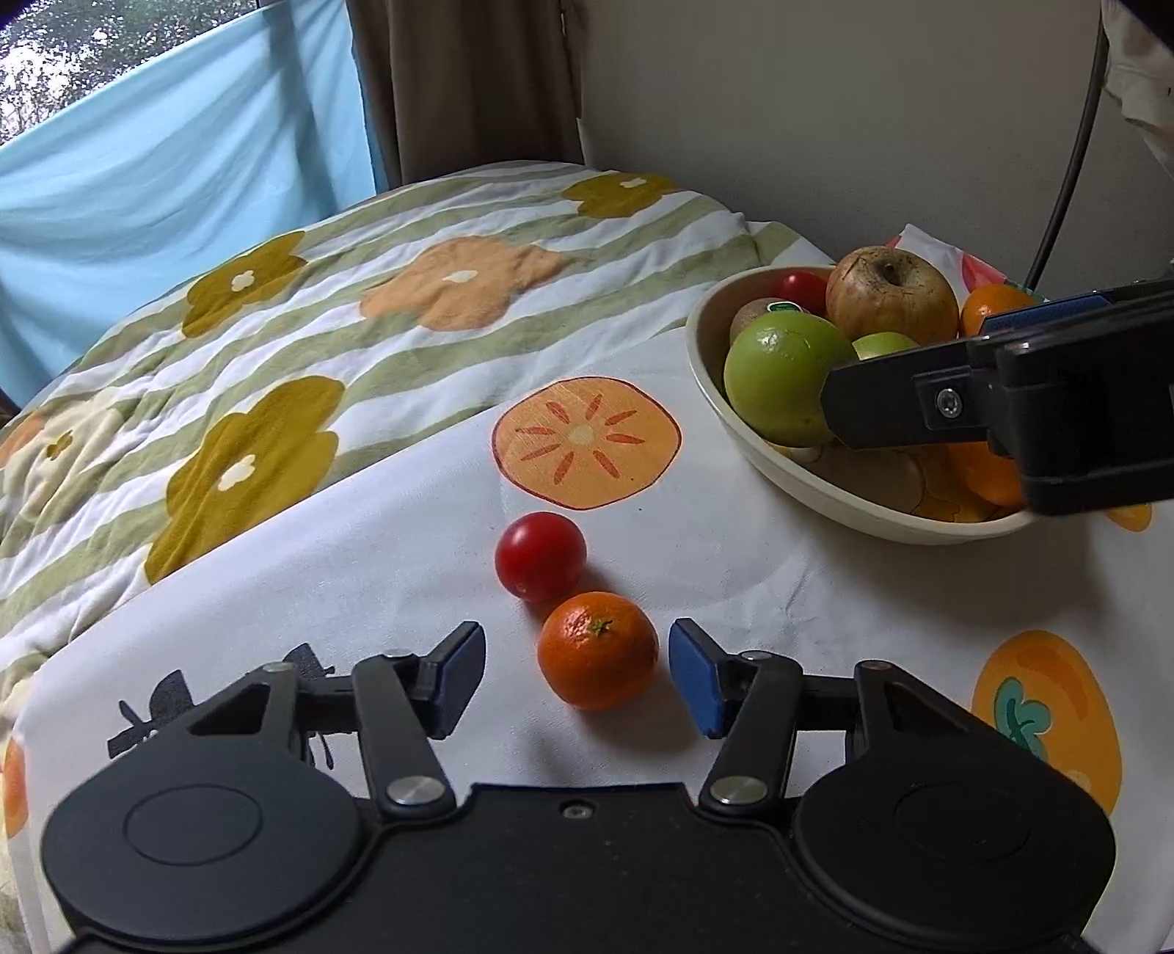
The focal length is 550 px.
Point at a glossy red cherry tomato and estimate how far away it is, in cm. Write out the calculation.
Position in the image: (540, 558)
Edges: (520, 597), (561, 516)
Size in pixels = √((561 − 520)² + (597 − 516)²) = 91 px
True size ≈ 3.1 cm
Depth = focal length × true size / size in pixels = 550 × 3.1 / 91 = 18.7 cm
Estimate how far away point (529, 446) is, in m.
0.244
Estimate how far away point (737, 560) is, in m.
0.200
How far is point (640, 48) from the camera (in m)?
0.874
